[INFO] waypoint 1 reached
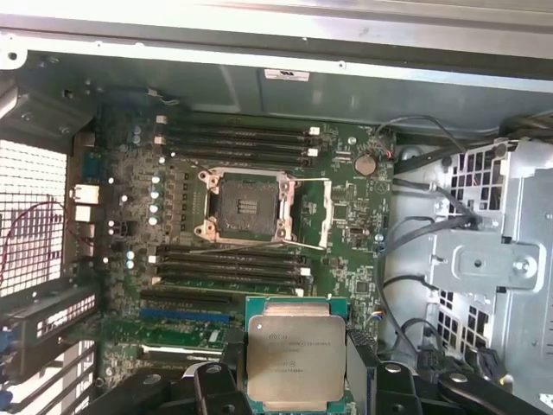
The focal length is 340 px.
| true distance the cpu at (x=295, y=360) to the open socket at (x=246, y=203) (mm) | 212 |
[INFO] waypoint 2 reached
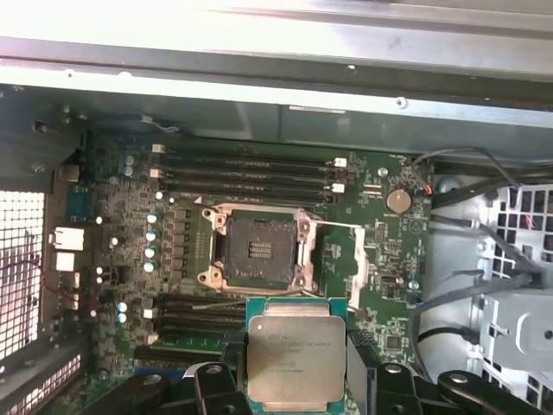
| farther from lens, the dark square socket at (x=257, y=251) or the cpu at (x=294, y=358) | dark square socket |
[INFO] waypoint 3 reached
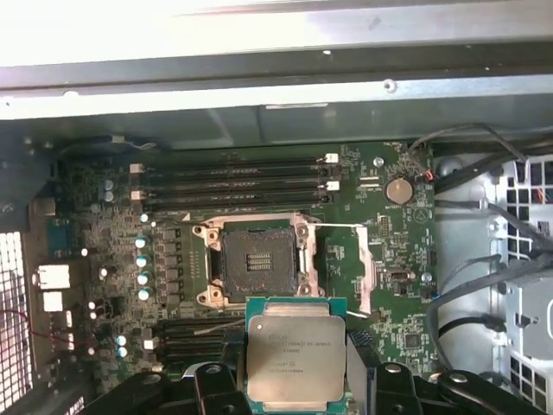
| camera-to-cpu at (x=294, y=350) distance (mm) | 145 |
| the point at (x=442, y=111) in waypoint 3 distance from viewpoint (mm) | 195 |
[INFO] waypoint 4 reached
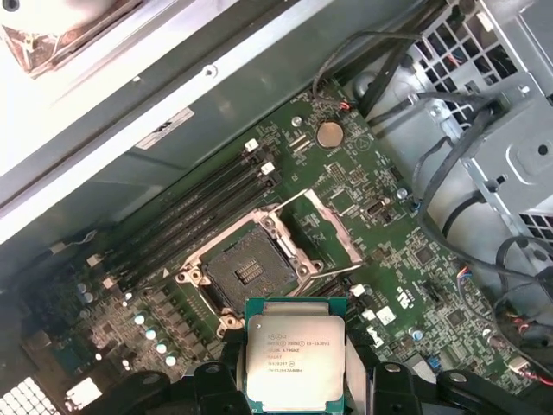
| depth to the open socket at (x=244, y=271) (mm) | 274 |
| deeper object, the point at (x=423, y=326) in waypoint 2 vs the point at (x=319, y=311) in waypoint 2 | point at (x=423, y=326) in waypoint 2 |
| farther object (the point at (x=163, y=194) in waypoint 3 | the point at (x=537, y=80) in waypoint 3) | point at (x=163, y=194) in waypoint 3 |
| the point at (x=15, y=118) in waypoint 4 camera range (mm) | 295 |
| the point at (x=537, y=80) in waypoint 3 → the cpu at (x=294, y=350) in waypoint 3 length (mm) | 141 |
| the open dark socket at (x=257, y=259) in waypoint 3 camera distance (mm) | 275 |
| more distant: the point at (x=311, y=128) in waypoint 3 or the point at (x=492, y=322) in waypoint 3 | point at (x=492, y=322) in waypoint 3 |
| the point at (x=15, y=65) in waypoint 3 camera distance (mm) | 123 |
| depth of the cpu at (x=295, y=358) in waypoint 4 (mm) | 145 |
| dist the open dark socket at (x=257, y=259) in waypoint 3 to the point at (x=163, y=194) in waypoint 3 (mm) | 92 |
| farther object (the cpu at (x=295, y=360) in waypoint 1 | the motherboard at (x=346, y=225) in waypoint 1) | motherboard |
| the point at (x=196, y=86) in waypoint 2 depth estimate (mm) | 143 |
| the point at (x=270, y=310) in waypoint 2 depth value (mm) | 147 |
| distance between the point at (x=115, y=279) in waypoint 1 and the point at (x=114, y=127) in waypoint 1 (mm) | 155 |
